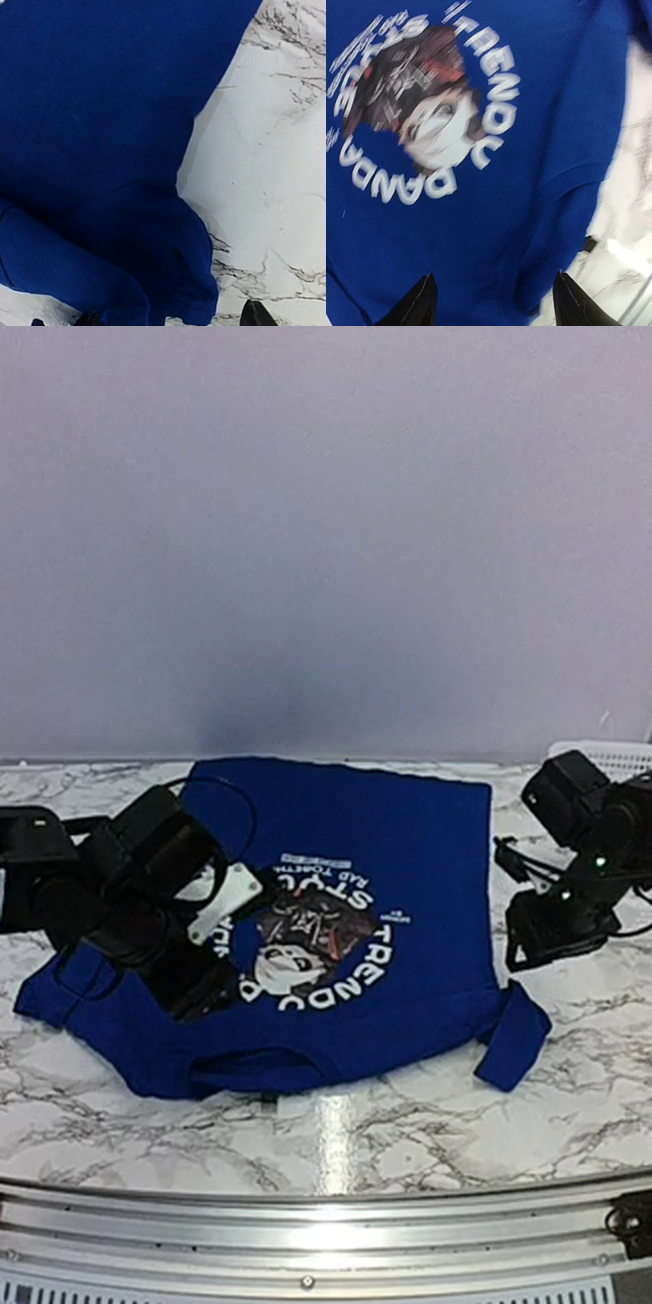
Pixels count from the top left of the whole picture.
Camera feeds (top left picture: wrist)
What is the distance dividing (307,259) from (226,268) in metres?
0.050

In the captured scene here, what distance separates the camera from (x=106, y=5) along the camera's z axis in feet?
0.460

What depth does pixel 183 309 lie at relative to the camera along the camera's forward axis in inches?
6.61

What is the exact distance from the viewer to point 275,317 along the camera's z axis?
0.176m

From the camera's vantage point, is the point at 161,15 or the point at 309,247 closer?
the point at 161,15

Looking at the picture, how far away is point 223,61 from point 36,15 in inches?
3.87

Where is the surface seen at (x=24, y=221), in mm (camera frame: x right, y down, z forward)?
(-71, 30, 148)

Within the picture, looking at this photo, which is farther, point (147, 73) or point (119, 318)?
point (147, 73)

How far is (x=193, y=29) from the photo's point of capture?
0.461 ft

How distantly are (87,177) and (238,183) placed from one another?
78mm

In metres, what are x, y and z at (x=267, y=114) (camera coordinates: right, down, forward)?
(0.052, -0.024, 0.149)

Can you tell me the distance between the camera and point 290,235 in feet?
0.533

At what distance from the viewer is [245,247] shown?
0.166 metres

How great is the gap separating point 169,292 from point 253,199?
6.8 centimetres

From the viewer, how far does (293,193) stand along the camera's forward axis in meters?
0.157

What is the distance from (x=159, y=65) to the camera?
14.6cm
